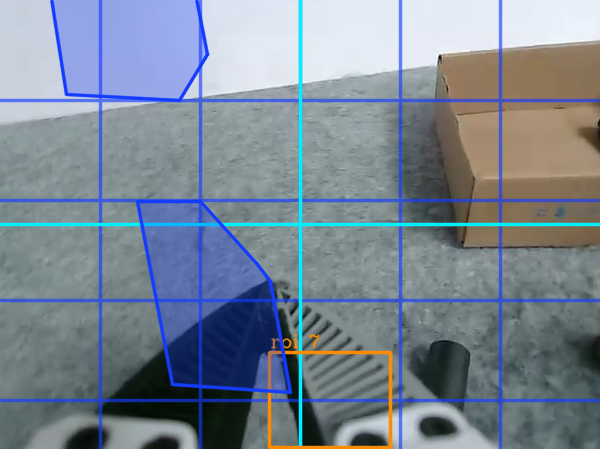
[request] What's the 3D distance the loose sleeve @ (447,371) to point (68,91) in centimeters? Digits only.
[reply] 43.6
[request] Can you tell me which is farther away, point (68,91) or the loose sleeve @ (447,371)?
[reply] point (68,91)
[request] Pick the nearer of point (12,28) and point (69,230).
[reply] point (69,230)
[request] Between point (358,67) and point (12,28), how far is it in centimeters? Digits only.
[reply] 32.1
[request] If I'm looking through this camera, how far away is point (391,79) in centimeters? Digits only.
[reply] 41.6
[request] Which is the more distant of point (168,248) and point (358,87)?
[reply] point (358,87)
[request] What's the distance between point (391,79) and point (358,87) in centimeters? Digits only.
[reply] 3.3
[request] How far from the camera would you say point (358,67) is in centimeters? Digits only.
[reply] 43.3
